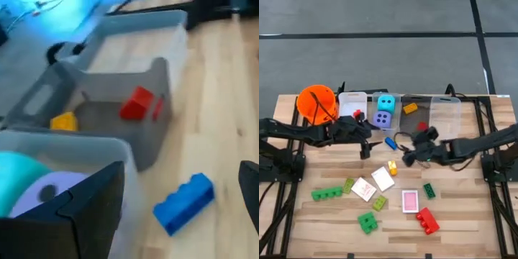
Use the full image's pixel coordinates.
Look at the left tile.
Input: I'd like to know the vertical offset, gripper frame, from my fingers' line to the blue brick at (x=183, y=203).
Output: Looks like 87 millimeters down.
Input: Along the direction of approach, how far does the blue brick at (x=183, y=203) lie ahead of the tips?
Output: About 91 millimeters.
